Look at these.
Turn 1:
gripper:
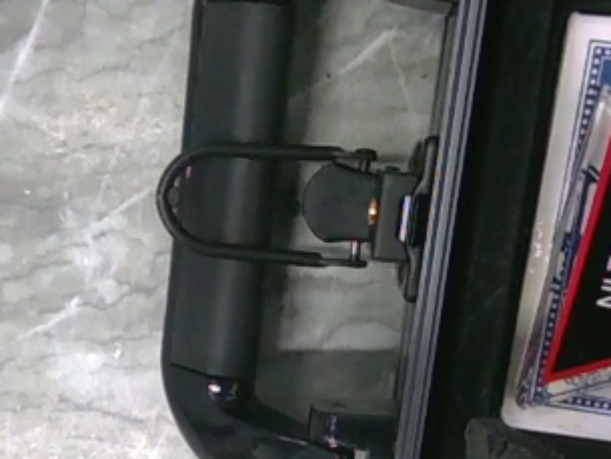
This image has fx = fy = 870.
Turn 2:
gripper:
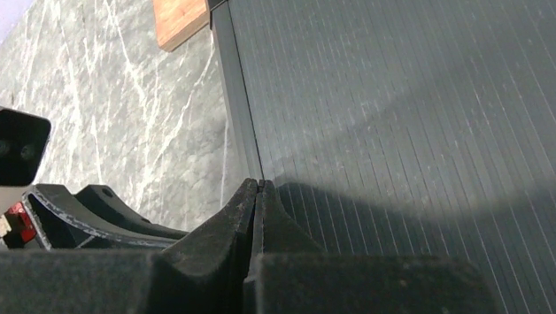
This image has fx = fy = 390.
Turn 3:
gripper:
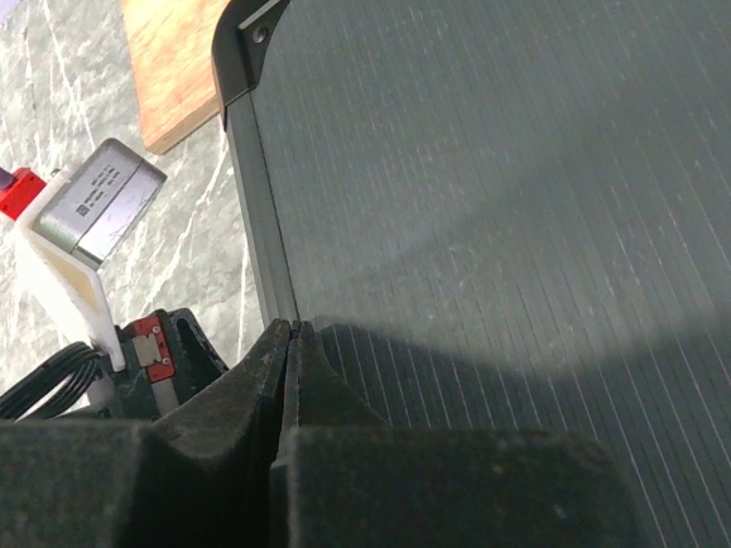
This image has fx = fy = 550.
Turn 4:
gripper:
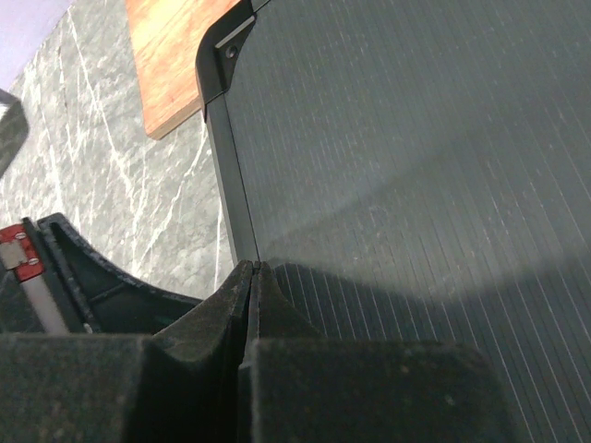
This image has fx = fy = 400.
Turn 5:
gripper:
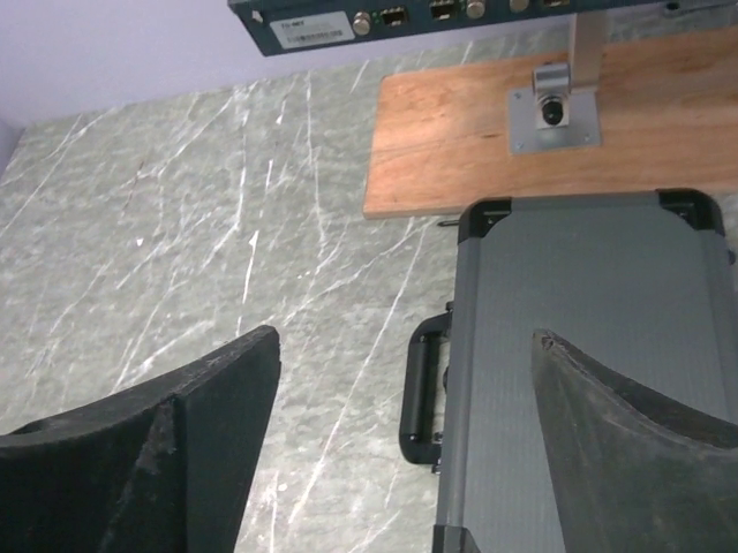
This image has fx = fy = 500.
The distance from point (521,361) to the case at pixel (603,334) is 64 mm.
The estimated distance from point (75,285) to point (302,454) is 422 mm.
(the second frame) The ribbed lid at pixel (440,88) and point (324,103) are 41 mm apart.
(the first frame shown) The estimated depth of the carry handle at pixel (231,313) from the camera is 208 mm.
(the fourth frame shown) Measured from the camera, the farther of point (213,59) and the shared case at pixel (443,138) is point (213,59).
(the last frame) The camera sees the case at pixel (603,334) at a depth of 357 mm.
